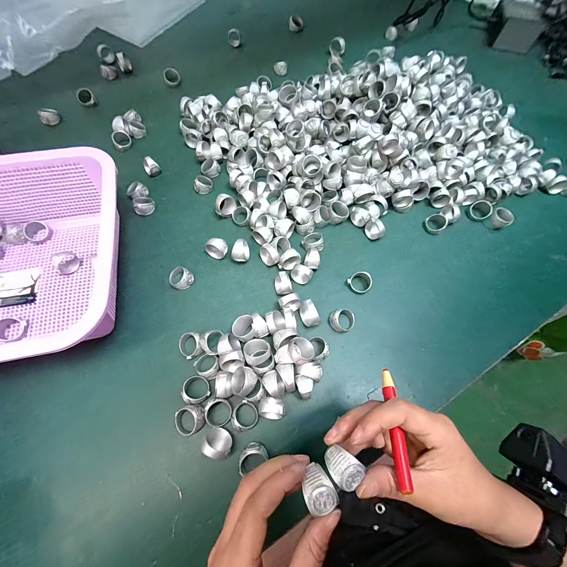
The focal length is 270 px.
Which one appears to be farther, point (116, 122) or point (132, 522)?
point (116, 122)

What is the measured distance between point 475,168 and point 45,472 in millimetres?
585

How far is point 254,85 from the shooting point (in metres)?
0.436

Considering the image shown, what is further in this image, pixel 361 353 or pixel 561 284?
pixel 561 284

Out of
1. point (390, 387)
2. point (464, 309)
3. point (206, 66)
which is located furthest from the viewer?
point (206, 66)

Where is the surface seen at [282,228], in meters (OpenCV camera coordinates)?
(-0.002, -0.067, 0.326)

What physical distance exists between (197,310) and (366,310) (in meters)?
0.195

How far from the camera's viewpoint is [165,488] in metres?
0.234

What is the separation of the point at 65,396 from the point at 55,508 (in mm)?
91

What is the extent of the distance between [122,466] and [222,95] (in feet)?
1.749

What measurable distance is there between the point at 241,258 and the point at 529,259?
0.367m

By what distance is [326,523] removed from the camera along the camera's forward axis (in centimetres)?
16.4

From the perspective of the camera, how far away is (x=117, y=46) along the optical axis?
0.496 m

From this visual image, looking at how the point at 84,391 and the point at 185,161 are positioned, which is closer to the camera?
the point at 84,391

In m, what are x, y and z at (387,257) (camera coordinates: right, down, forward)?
(0.133, -0.033, 0.339)

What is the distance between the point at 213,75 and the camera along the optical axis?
48.6 centimetres

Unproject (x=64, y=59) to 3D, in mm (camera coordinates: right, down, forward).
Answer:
(-390, -399, 474)

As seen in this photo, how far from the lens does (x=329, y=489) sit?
16.5cm

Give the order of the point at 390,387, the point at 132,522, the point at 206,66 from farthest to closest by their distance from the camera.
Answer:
the point at 206,66 > the point at 132,522 > the point at 390,387

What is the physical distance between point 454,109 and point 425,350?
34.9 centimetres

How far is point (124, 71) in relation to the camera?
467mm

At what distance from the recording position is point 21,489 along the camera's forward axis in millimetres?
233

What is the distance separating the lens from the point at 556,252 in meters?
0.341
